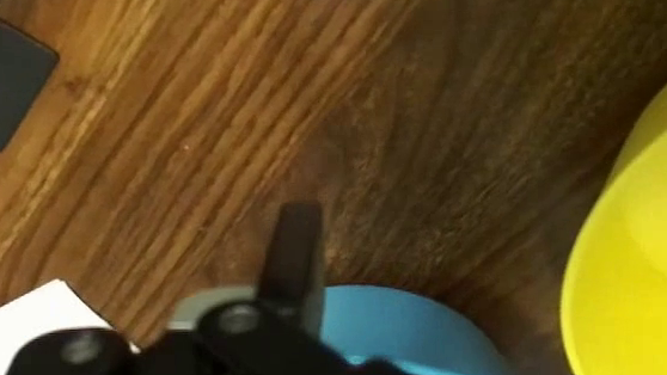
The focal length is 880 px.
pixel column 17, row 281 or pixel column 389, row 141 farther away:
pixel column 17, row 281
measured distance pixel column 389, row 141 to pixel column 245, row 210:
62 millimeters
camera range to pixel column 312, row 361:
104 millimeters
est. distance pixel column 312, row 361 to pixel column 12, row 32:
222 millimeters
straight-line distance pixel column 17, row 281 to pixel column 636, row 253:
240 millimeters
